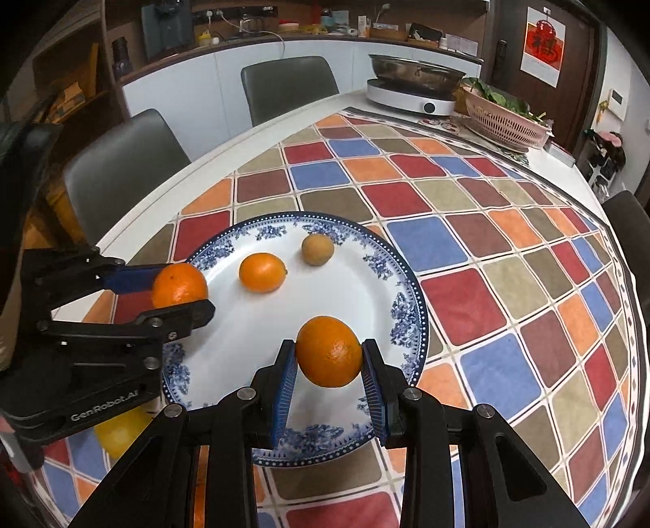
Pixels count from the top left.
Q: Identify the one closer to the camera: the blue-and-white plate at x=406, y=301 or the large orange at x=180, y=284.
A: The large orange
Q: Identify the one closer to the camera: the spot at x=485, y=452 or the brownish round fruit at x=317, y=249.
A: The spot at x=485, y=452
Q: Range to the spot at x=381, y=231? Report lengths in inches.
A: Around 9.8 in
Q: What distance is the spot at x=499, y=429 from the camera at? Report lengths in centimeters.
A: Around 5.2 cm
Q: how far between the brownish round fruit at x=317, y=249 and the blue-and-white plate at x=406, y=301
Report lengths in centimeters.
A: Around 8.3 cm
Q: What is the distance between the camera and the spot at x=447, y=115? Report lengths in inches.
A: Around 21.1 in
